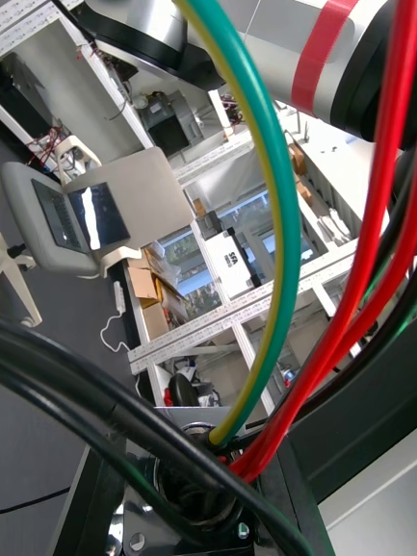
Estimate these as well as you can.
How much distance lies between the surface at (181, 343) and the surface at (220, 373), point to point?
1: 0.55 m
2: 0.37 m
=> 1
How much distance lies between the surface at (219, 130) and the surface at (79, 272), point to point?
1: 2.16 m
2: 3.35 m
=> 1
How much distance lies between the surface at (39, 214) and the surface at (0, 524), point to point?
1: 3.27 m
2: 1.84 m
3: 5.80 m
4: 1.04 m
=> 4
